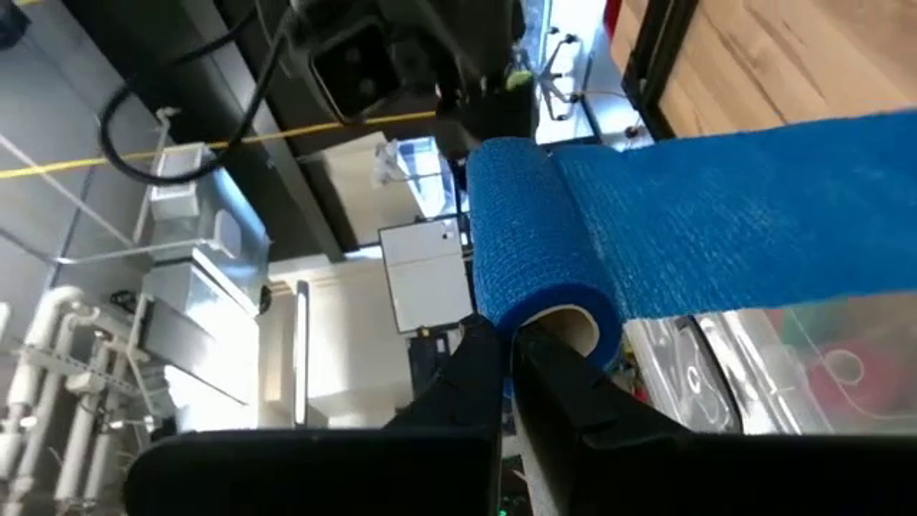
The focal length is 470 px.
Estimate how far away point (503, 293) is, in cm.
10.8
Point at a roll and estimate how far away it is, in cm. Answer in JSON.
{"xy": [539, 273], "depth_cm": 10.8}
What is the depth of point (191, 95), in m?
3.369
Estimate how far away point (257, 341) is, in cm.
394.0
